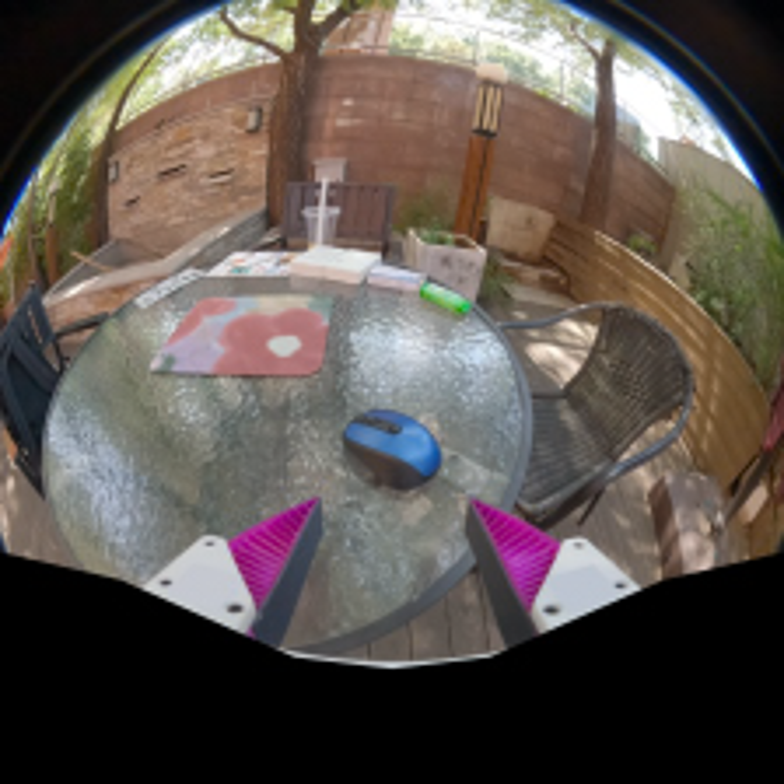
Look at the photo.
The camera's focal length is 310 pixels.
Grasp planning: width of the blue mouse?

6 cm

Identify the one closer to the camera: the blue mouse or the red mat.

The blue mouse

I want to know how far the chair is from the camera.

72 cm

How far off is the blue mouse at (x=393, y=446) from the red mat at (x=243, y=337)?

28 cm

